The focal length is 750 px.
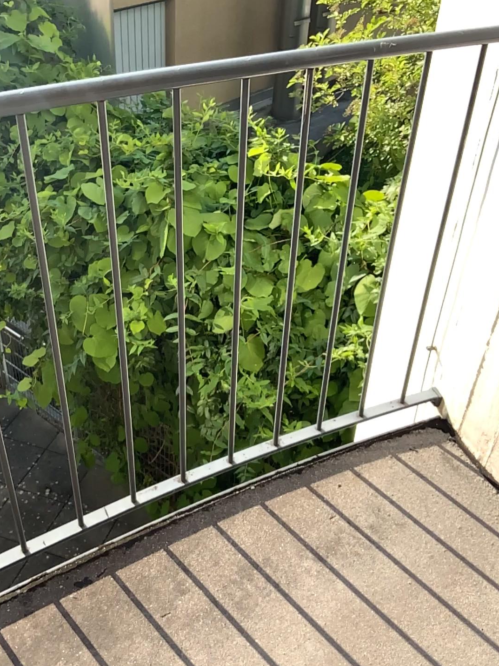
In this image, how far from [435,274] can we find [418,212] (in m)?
0.20

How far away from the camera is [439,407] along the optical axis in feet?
6.75

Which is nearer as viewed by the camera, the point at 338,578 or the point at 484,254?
the point at 338,578

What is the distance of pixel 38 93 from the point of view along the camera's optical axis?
1.05 meters

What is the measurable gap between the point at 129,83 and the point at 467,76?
945mm

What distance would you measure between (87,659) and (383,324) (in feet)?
4.37

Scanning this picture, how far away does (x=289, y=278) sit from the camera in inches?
84.0

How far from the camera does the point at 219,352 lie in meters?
4.06

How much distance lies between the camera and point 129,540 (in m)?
1.68

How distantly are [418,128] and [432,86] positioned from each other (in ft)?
0.41

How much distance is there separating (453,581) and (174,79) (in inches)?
47.4

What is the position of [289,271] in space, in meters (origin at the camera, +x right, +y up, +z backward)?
(0.11, 0.17, -2.10)

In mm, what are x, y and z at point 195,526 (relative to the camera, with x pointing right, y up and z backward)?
(-124, -443, -1716)

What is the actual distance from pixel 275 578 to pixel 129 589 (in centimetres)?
31

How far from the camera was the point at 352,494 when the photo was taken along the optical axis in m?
1.82

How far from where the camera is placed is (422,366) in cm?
216

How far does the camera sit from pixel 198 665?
4.81 ft

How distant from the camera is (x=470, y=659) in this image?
4.98 ft

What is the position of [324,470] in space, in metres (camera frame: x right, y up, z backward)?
(0.19, -0.34, -1.87)
